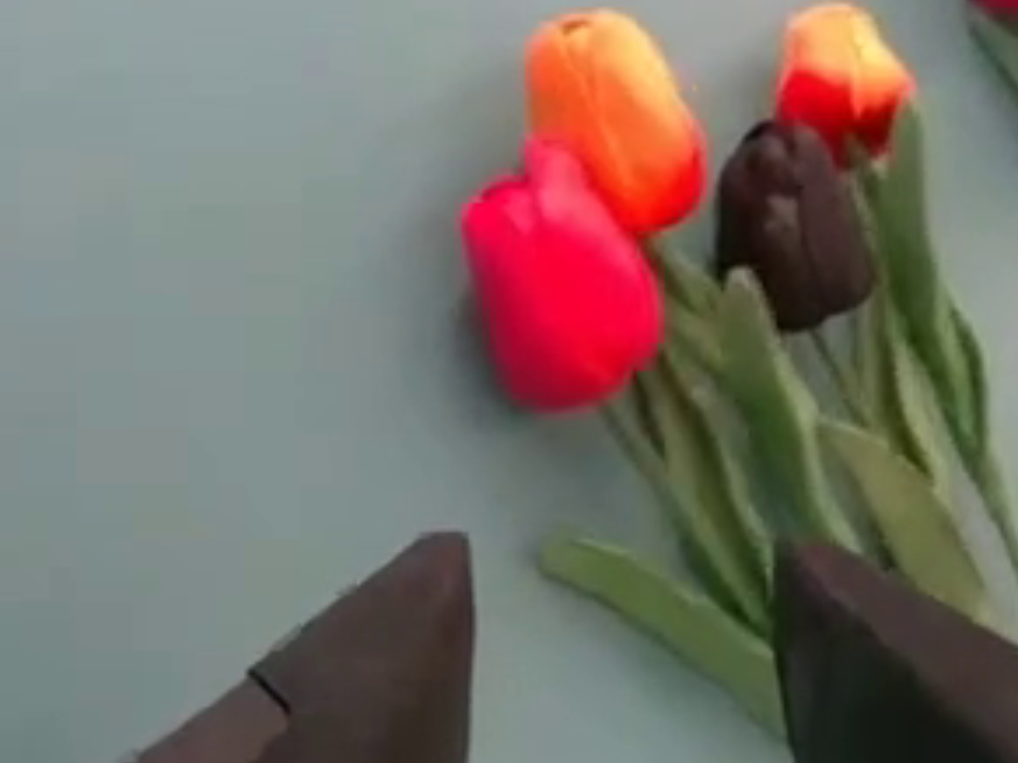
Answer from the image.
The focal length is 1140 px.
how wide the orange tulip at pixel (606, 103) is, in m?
To fit around the orange tulip at pixel (606, 103), the fingers should spread 0.025 meters.
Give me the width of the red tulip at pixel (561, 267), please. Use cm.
To grasp the red tulip at pixel (561, 267), the gripper must open about 3.1 centimeters.
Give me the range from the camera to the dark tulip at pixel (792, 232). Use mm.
From the viewpoint of this photo, the dark tulip at pixel (792, 232) is 243 millimeters away.
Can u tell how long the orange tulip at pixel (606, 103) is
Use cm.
The span of the orange tulip at pixel (606, 103) along its longest direction is 4.5 centimeters.
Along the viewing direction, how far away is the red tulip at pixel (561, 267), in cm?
Measured from the camera, the red tulip at pixel (561, 267) is 20.0 centimeters away.
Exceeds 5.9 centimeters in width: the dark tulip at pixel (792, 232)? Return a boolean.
False
